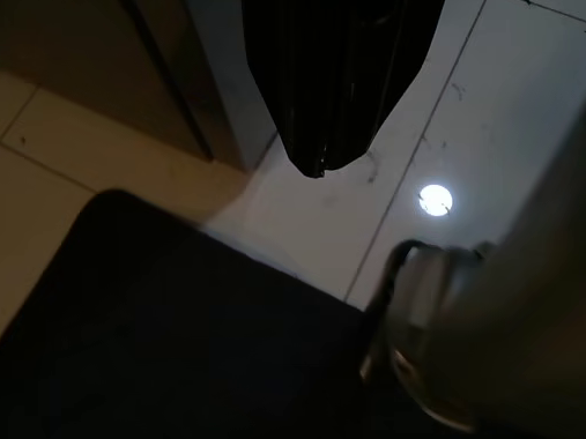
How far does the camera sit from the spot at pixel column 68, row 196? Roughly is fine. 0.72 m.
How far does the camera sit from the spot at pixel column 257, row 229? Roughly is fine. 0.69 m.
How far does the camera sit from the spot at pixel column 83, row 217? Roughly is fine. 0.70 m.
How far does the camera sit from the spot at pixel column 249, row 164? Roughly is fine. 0.70 m.
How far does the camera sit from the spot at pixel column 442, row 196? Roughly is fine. 0.70 m.
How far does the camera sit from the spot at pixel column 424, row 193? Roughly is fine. 0.71 m.
